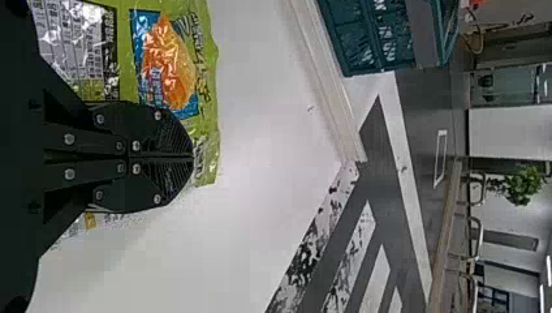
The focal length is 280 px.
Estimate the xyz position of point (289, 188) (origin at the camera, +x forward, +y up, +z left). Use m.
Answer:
(0.397, -0.046, -0.013)

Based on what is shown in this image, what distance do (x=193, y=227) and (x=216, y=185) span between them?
0.047m

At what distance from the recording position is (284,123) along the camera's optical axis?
38.1 cm

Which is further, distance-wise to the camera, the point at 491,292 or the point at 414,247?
the point at 491,292

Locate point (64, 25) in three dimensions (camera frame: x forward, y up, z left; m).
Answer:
(0.175, 0.081, 0.135)

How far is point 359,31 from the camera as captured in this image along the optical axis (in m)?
0.437

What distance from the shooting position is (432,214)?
5.342 meters

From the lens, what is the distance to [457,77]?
23.572ft

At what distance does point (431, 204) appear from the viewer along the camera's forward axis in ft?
17.102

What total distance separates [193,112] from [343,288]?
2.441m

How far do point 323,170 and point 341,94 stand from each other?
12.5cm

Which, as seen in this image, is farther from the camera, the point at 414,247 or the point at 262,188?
the point at 414,247

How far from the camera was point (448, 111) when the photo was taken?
6.307 meters

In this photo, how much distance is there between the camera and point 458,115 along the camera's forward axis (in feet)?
25.277

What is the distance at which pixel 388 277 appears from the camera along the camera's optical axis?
3314 mm

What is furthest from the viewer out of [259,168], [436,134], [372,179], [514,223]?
[514,223]

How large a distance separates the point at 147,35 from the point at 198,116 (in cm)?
7.4

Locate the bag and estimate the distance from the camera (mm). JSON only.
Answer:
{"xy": [207, 84], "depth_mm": 259}
